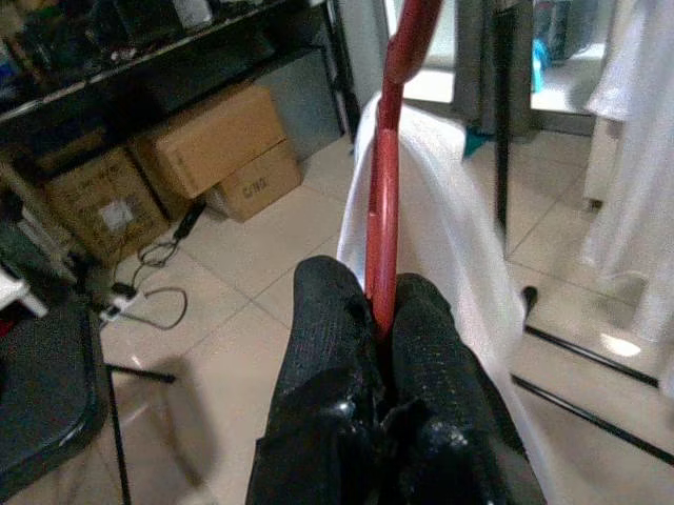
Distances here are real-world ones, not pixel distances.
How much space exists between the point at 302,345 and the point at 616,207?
0.779 meters

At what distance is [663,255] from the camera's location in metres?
0.595

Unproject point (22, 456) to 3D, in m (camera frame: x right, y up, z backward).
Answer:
(-0.457, -0.306, -0.625)

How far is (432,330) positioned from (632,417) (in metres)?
0.977

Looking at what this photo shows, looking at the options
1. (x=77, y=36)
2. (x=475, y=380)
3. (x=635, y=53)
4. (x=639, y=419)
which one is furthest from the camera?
(x=77, y=36)

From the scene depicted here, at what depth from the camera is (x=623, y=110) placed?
625mm

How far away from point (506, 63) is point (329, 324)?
632 millimetres

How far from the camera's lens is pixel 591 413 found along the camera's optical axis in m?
0.837

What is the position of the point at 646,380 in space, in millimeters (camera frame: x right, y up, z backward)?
(622, -269, -852)

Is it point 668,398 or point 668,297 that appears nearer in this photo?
point 668,297

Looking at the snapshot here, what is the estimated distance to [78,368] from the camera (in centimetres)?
76.3

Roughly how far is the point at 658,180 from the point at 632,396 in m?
0.486

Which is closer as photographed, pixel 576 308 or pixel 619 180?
pixel 619 180

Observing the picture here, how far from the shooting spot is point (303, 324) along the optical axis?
73mm

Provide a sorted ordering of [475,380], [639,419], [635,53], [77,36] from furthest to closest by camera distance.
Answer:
[77,36] > [639,419] > [635,53] > [475,380]

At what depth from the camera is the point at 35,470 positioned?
60.5 cm

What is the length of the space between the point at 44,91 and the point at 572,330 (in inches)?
58.77

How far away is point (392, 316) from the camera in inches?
2.93

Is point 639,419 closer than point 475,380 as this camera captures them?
No

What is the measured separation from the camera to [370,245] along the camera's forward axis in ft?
0.261

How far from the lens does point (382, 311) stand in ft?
0.240

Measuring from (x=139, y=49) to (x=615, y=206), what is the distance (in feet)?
4.260

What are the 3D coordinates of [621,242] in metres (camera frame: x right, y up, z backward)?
(0.465, 0.006, -0.690)
